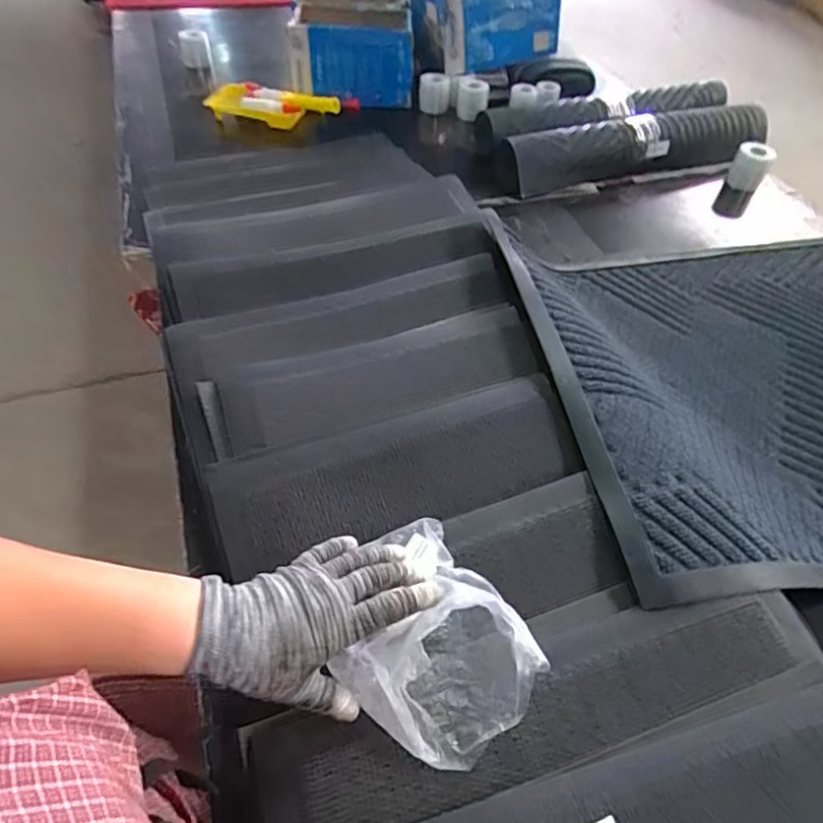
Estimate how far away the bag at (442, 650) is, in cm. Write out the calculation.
Opposite edges: (376, 541), (525, 714)
True size ≈ 17.9 cm
Size in the image = √((525 - 376)² + (714 - 541)²) = 228 px
Focal length ≈ 570 px
Distance from the camera = focal length · true size / size in the image = 570 · 17.9 / 228 = 44.8 cm
